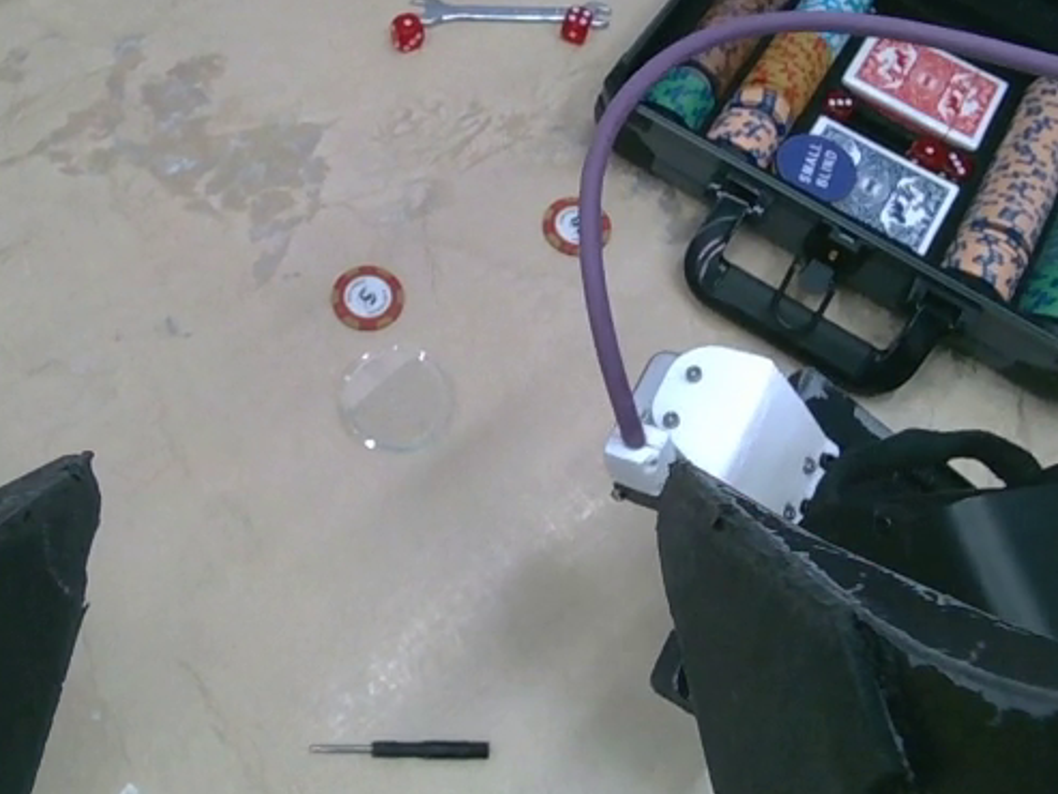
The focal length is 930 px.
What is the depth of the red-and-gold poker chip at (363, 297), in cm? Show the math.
Actual span ≈ 3.9 cm
Endpoints: (331, 297), (402, 297)
Span in pixels = 402 − 331 = 71 px
Distance from the camera = focal length × actual span ÷ span in pixels = 930 × 3.9 ÷ 71 = 51.1 cm
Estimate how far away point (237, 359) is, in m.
0.494
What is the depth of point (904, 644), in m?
0.077
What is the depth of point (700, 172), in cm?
52.9
